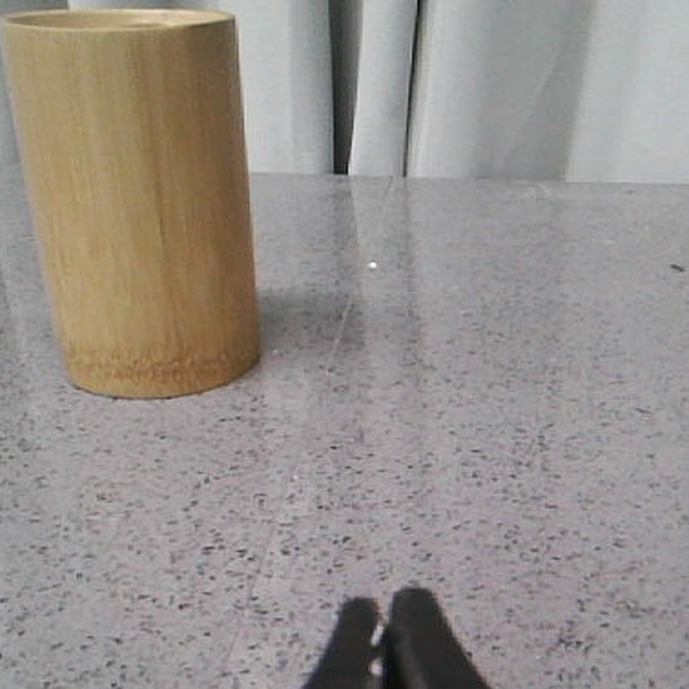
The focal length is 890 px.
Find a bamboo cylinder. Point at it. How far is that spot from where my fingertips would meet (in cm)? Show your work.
Where the fingertips would meet: pixel (405, 662), depth ≈ 11.7 cm
Bamboo cylinder: pixel (132, 203), depth ≈ 29.7 cm
Ahead = object depth - fingertip depth = 29.7 - 11.7 = 18.0 cm
Right of the fingertips ≈ -8.5 cm
Down from the fingertips ≈ -10.2 cm
Total distance = sqrt(ahead^2 + right^2 + down^2) = sqrt(18.0^2 + (-8.5)^2 + (-10.2)^2) = 22.4 cm
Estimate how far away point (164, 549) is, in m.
0.253
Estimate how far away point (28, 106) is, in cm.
28.8
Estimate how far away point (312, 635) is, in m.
0.223
